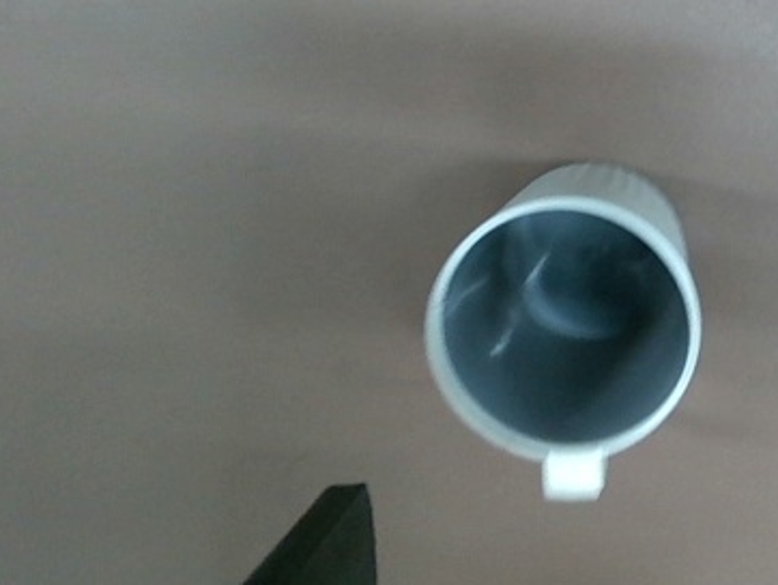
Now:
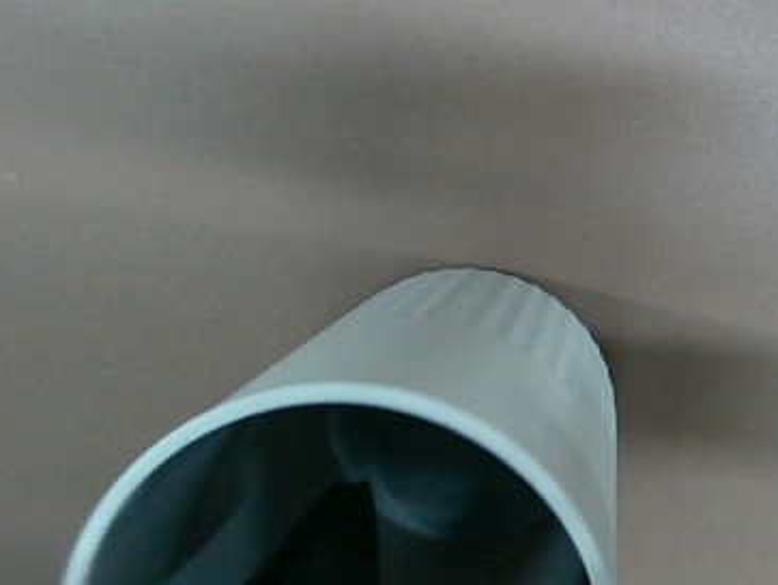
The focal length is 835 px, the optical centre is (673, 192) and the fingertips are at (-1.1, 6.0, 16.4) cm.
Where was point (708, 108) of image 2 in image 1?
[735, 55]
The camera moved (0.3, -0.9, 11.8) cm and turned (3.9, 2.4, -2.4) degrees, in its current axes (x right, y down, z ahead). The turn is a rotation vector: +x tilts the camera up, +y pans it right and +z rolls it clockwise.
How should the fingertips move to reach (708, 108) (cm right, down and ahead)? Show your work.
In image 1: (735, 55)
Lens distortion: small
With the camera's turn undone = (735, 55) rotated by (-3.9, -2.4, 2.4) degrees = (704, 115)
Shift in y = 115 - 108 = 7 px, too small to triangulate
Depth by eye ≈ 20.0 cm
Right of the camera = (x - centre x) · depth / focal length = (708 - 673) · 20.0 / 835 = 0.8 cm
Down from the camera = (y - centre y) · depth / focal length = (108 - 192) · 20.0 / 835 = -2.0 cm
From the fingertips = (right, down, depth) - fingertips = (0.8, -2.0, 20.0) - (-1.1, 6.0, 16.4) = (1.9, -8.0, 3.6) cm
Would the fingertips close on that exact spot? no
